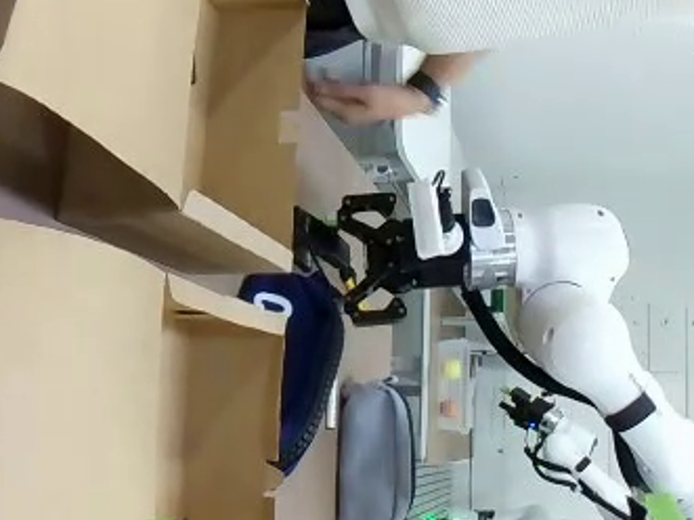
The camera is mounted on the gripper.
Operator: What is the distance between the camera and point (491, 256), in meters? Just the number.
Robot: 0.785
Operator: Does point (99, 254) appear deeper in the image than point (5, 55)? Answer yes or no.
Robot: yes
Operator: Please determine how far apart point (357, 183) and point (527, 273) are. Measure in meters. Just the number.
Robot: 0.348
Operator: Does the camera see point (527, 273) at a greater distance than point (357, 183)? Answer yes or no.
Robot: no
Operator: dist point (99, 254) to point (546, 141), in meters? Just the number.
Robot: 3.118
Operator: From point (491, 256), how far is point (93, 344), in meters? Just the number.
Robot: 0.525
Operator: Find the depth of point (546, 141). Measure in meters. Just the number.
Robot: 3.254
